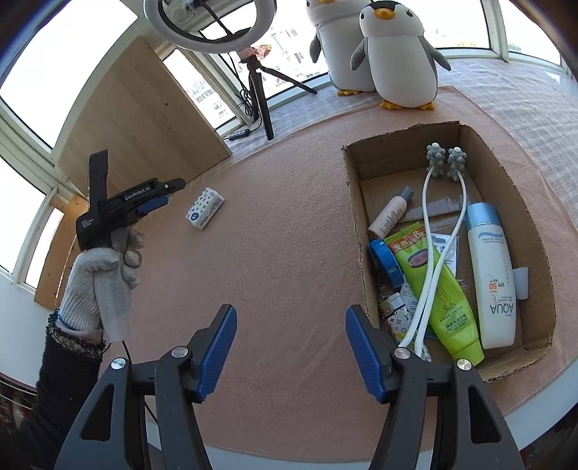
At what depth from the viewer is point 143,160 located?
18.65 inches

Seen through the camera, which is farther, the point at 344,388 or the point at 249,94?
the point at 249,94

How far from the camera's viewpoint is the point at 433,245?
18.9 cm

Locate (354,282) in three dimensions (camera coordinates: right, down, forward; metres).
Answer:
(0.070, 0.034, 0.235)

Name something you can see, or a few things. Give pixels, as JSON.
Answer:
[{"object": "sunscreen bottle", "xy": [489, 275]}, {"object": "cardboard box", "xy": [542, 260]}]

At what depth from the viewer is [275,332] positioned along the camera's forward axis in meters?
0.252

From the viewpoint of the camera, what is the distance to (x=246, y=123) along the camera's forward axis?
52.5 centimetres

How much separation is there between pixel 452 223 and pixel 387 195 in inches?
3.50

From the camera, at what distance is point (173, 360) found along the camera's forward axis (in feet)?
0.222

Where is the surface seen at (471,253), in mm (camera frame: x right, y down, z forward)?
(175, 3, 162)

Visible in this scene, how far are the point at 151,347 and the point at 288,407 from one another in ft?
1.010

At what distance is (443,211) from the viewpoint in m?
0.208

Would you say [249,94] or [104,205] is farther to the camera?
[249,94]

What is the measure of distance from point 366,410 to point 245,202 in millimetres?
357

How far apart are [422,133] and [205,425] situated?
48.2 centimetres

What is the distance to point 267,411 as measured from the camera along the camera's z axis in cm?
21.0

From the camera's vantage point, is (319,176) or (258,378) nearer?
(258,378)

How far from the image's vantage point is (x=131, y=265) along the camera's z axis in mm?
241
